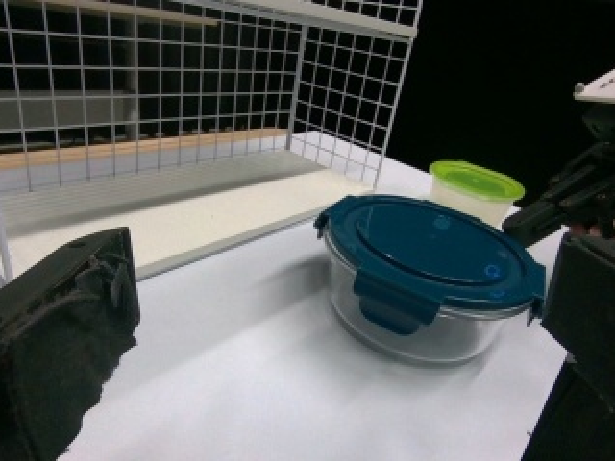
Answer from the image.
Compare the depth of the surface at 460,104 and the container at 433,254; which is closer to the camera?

I'd say the container at 433,254.

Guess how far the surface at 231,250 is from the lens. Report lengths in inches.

Estimated at 14.3 in.

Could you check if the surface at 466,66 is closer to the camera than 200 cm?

Yes.

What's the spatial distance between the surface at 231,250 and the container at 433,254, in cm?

I get 17.2 cm.

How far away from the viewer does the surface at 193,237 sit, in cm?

Close to 34.5 cm.

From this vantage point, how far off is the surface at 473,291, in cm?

Estimated at 24.7 cm.

